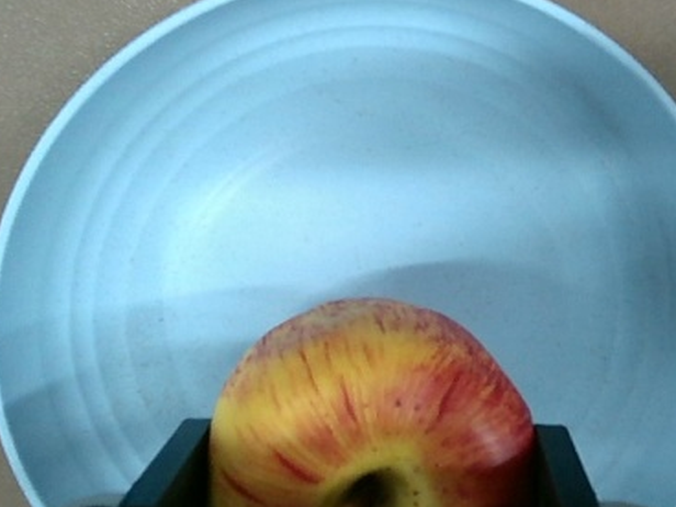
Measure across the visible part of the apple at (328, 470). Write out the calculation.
Physical span ≈ 6.2 cm
Opposite edges: (212, 470), (529, 470)
Span in the image = 529 - 212 = 317 px
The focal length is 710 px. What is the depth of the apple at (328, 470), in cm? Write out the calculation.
Distance from the camera = focal length · physical span / span in the image = 710 · 6.2 / 317 = 13.9 cm
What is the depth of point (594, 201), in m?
0.20
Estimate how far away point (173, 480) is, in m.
0.13
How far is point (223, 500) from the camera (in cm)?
13.7
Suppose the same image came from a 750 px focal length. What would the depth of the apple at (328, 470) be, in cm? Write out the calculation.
Distance from the camera = focal length · physical span / span in the image = 750 · 6.2 / 317 = 14.7 cm
